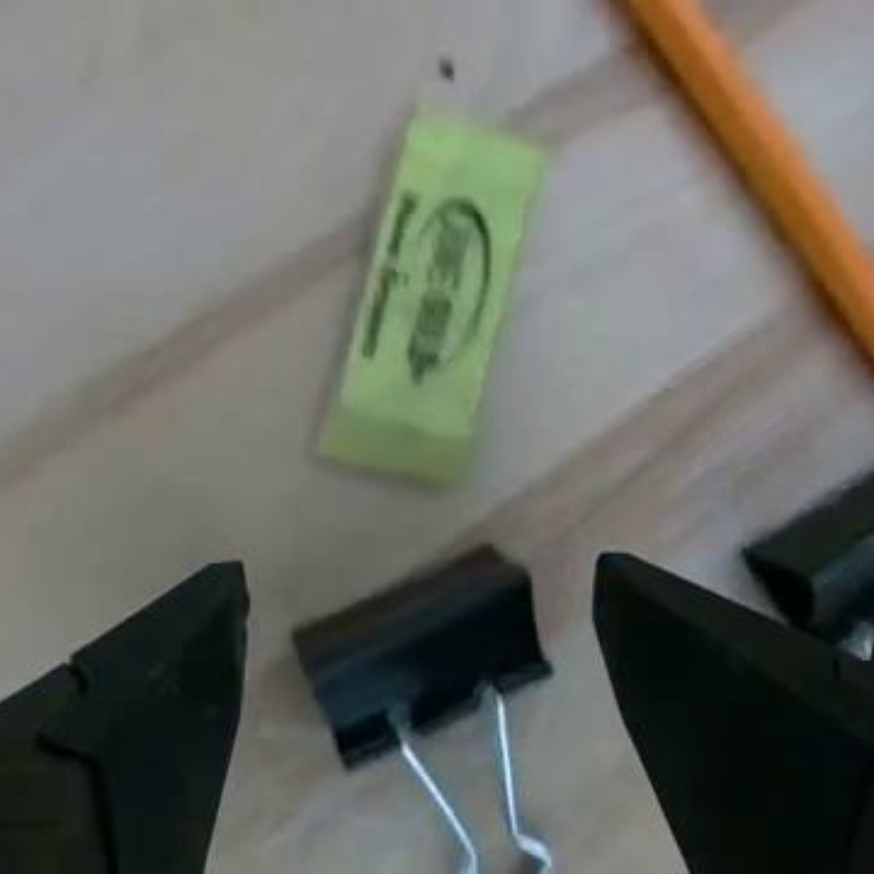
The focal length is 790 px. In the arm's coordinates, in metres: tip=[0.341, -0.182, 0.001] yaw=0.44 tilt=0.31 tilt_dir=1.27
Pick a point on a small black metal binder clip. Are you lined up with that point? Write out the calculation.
Small black metal binder clip: at (426, 656)
Where the gripper would land: (416, 583)
Gap right in the picture ≈ 0.000 m
Gap up in the picture ≈ -0.009 m
Picture right, in the arm's axes = (cos(yaw), sin(yaw)) = (cos(0.44), sin(0.44)) = (0.905, 0.426)
Picture up, in the arm's axes = (-sin(yaw), cos(yaw)) = (-0.426, 0.905)
Move = gap right · picture right + gap up · picture up = 0.000 · (0.905, 0.426) + (-0.009) · (-0.426, 0.905) = (0.004, -0.008) m
Target = tip + move = (0.341, -0.182) + (0.004, -0.008) = (0.345, -0.190) m
Distance to move = √(0.004² + (-0.008)²) = 0.009 m
Lined up (within 0.02 m)? 0.009 < 0.02, so yes
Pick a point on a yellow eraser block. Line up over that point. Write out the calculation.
Yellow eraser block: at (428, 294)
Where the gripper would land: (416, 583)
Gap right in the picture ≈ 0.001 m
Gap up in the picture ≈ 0.040 m
Picture right, in the arm's axes = (cos(yaw), sin(yaw)) = (cos(0.44), sin(0.44)) = (0.905, 0.426)
Picture up, in the arm's axes = (-sin(yaw), cos(yaw)) = (-0.426, 0.905)
Move = gap right · picture right + gap up · picture up = 0.001 · (0.905, 0.426) + 0.040 · (-0.426, 0.905) = (-0.016, 0.037) m
Target = tip + move = (0.341, -0.182) + (-0.016, 0.037) = (0.325, -0.145) m
Distance to move = √((-0.016)² + 0.037²) = 0.040 m
Lined up before the move (within 0.02 m)? 0.040 ≥ 0.02, so no
